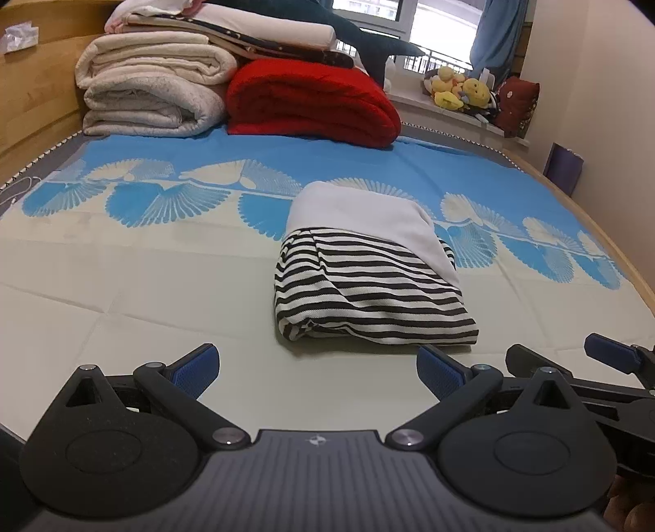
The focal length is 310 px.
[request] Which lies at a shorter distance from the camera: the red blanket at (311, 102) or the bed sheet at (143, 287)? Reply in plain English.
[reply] Closer: the bed sheet
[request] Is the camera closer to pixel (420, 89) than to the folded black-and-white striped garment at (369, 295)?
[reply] no
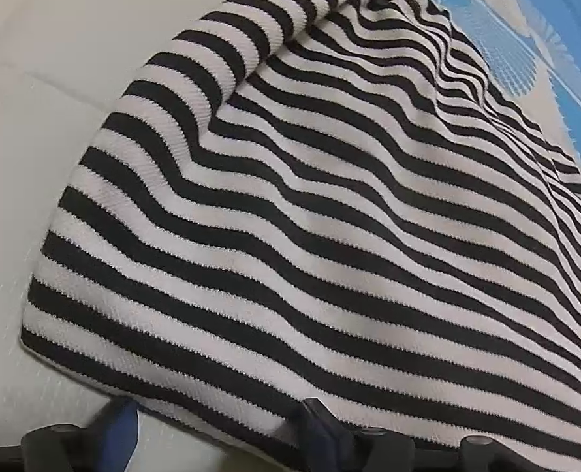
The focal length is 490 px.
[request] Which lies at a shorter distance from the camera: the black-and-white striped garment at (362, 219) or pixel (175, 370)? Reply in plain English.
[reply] Closer: pixel (175, 370)
